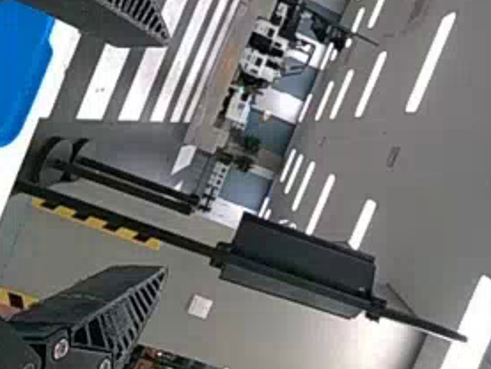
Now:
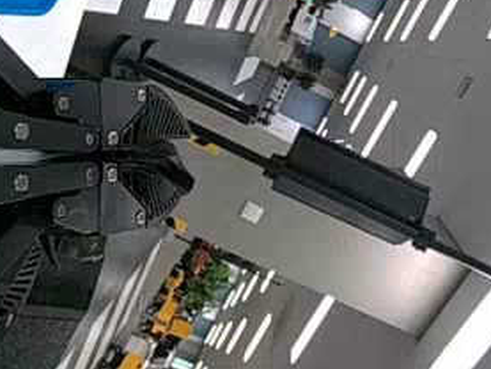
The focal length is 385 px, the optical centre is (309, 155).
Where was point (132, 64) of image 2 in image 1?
[63, 166]
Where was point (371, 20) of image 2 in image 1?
[301, 102]
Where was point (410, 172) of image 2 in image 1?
[354, 244]
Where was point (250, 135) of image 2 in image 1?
[192, 225]
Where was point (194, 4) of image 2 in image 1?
[127, 101]
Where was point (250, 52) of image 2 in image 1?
[186, 141]
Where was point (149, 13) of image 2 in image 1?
[82, 113]
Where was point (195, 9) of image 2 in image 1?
[129, 106]
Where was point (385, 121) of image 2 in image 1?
[325, 196]
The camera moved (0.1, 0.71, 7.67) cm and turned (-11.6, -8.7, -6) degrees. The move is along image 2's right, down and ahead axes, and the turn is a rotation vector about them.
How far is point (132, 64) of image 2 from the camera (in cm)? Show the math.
Match in image 1: (63, 166)
Lens distortion: small
Corrected for the turn = (63, 166) rotated by (11.6, 8.7, 6) degrees = (139, 68)
Parallax in x = 139 - 132 = 7 px, too small to triangulate
Depth by eye ≈ 235.7 cm
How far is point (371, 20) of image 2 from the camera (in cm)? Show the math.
Match in image 1: (301, 102)
Lens distortion: small
Corrected for the turn = (301, 102) rotated by (11.6, 8.7, 6) degrees = (371, 21)
Parallax in y = 21 - 20 = 1 px, too small to triangulate
Depth by eye ≈ 1113.7 cm
